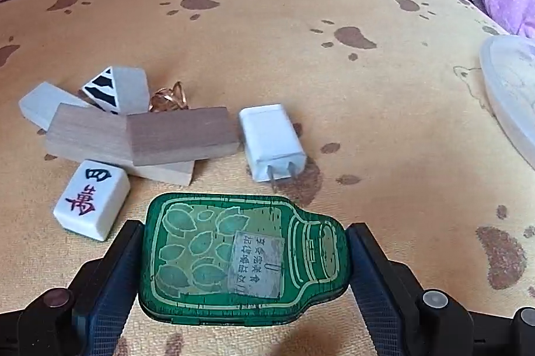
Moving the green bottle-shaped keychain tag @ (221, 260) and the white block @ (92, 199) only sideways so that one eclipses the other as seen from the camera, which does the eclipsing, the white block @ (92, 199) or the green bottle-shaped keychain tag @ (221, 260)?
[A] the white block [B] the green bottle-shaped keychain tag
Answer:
[B] the green bottle-shaped keychain tag
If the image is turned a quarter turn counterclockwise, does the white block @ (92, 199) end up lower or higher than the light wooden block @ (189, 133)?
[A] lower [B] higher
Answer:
[A] lower
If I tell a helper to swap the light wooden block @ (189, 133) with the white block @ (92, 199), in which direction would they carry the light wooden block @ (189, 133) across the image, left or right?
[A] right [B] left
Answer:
[B] left
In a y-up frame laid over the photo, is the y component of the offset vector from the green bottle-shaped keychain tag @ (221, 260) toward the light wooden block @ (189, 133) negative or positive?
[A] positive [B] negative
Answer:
[A] positive
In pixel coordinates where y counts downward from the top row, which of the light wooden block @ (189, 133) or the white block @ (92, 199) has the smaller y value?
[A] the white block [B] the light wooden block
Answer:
[B] the light wooden block
